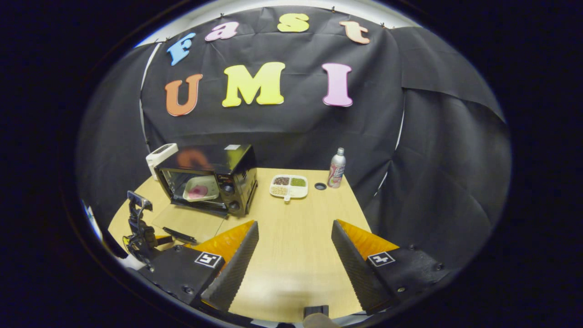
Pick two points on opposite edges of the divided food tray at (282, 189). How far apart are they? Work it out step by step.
Real size: about 15.9 cm
Edges: (269, 188), (307, 188)
Apparent size = 307 - 269 = 38 px
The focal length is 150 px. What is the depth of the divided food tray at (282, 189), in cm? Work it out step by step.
Distance from the camera = focal length * real size / apparent size = 150 * 15.9 / 38 = 62.8 cm
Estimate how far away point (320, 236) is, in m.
0.391
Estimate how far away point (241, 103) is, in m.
0.698
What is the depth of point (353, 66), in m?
0.578
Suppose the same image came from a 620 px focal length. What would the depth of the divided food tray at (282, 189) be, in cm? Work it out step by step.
Distance from the camera = focal length * real size / apparent size = 620 * 15.9 / 38 = 259.4 cm
